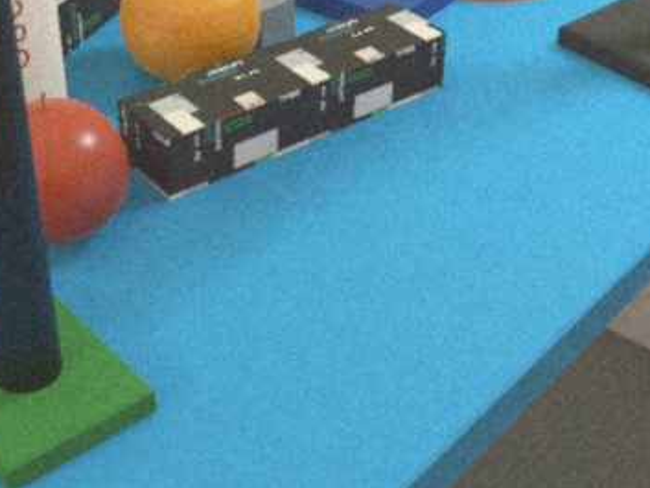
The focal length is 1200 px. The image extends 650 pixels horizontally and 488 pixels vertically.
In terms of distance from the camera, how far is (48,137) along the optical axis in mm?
540

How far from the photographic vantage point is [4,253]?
437 millimetres

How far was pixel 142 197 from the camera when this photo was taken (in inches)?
24.13

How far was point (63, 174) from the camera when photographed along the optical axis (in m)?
0.538

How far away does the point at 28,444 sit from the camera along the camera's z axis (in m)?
0.460

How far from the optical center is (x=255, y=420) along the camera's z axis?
49.3 cm

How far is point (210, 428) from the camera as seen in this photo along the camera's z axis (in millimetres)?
489

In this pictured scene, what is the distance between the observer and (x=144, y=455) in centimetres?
47.7

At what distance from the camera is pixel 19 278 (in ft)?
1.465
